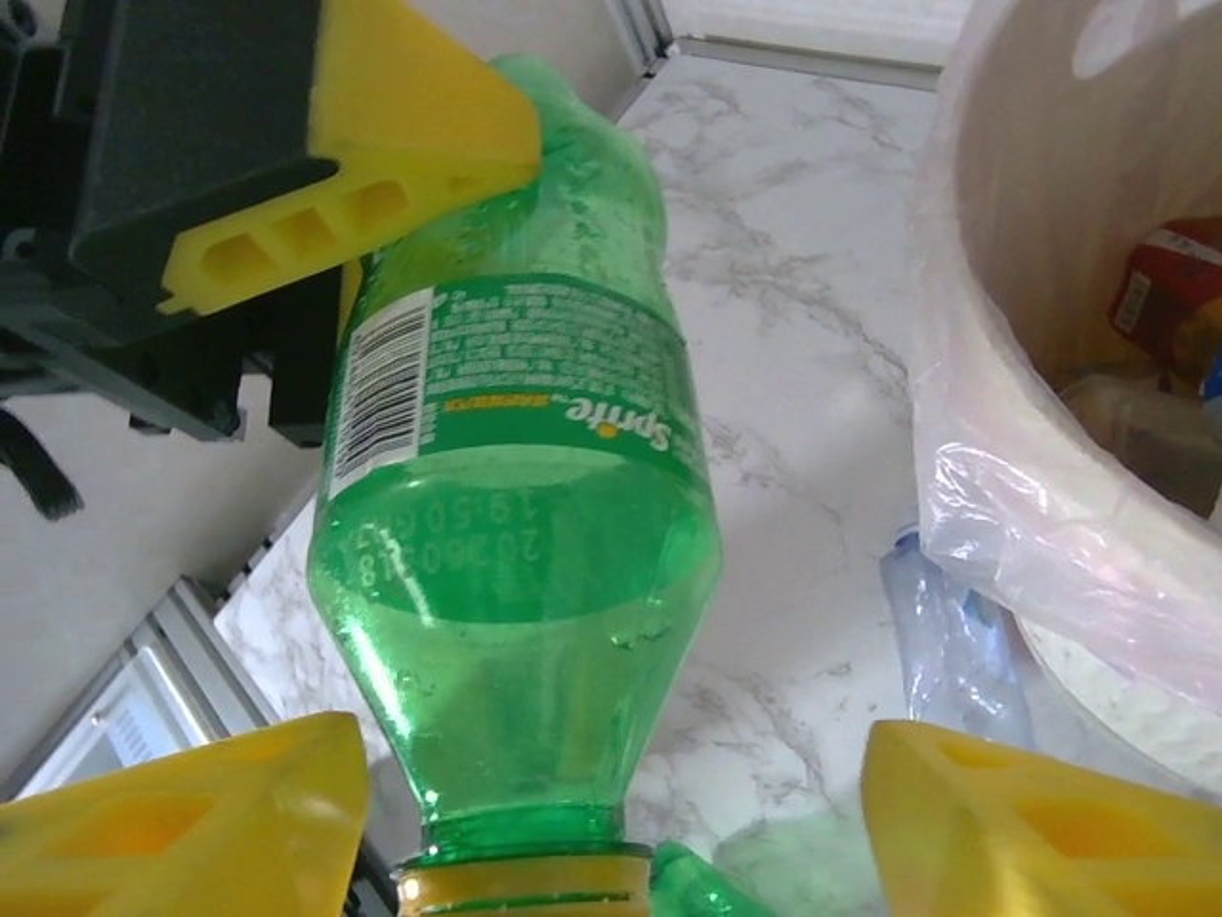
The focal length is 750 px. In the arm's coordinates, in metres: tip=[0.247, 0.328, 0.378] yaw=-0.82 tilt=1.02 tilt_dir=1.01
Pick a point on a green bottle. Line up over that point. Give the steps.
Green bottle: at (506, 478)
Going straight down, the gripper lands at: (615, 754)
Error right in the image: about -0.005 m
Error up in the image: about 0.029 m
Image right, in the arm's axes = (cos(yaw), sin(yaw)) = (cos(-0.82), sin(-0.82)) = (0.682, -0.731)
Image up, in the arm's axes = (-sin(yaw), cos(yaw)) = (0.731, 0.682)
Move = error right * image right + error up * image up = -0.005 * (0.682, -0.731) + 0.029 * (0.731, 0.682) = (0.018, 0.023) m
New position = tip + move = (0.247, 0.328) + (0.018, 0.023) = (0.265, 0.351) m
Length of the move = sqrt(0.018^2 + 0.023^2) = 0.029 m
Lined up before the move (within 0.02 m)? 0.029 >= 0.02, so no
